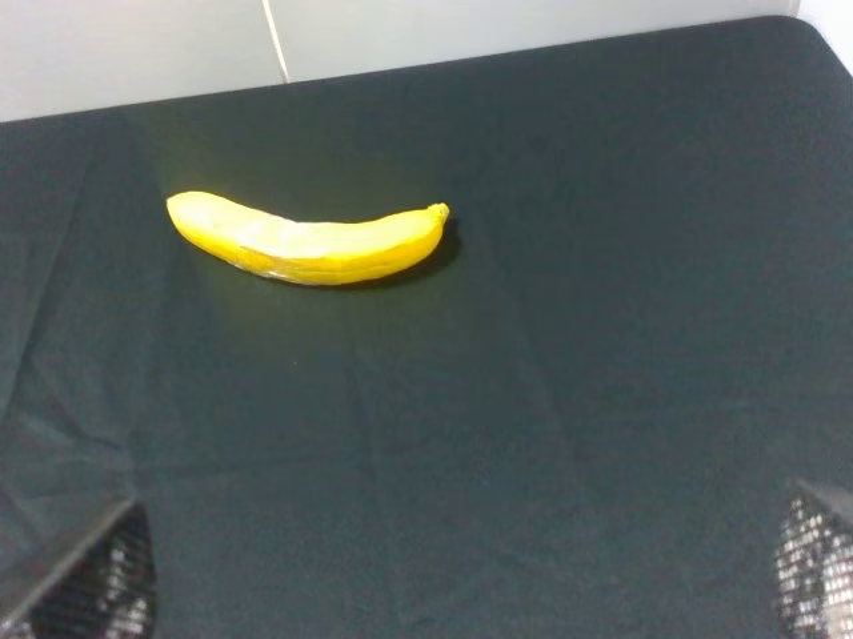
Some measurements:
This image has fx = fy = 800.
Quick check: fingertips to the banana at <308, 242>, along the approach axis, how far?
A: 221 mm
B: 375 mm
C: 131 mm
D: 636 mm
B: 375 mm
how much do we shift the wrist sideways to center the fingers on the banana at <308, 242>
A: right: 74 mm
B: left: 74 mm
B: left: 74 mm
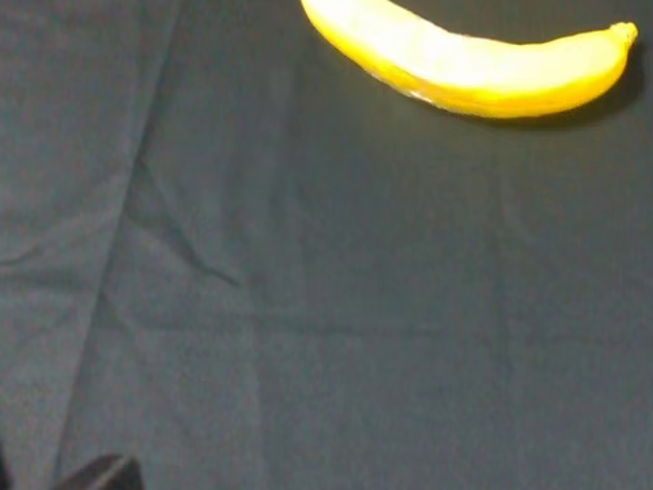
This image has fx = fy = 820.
Quick check: fingertips to the banana at <463, 56>, along the approach axis, how far?
A: 1509 mm
B: 336 mm
C: 712 mm
B: 336 mm
how much do we shift the wrist sideways to center the fingers on the banana at <463, 56>
I need it in mm.
Right: 16 mm.
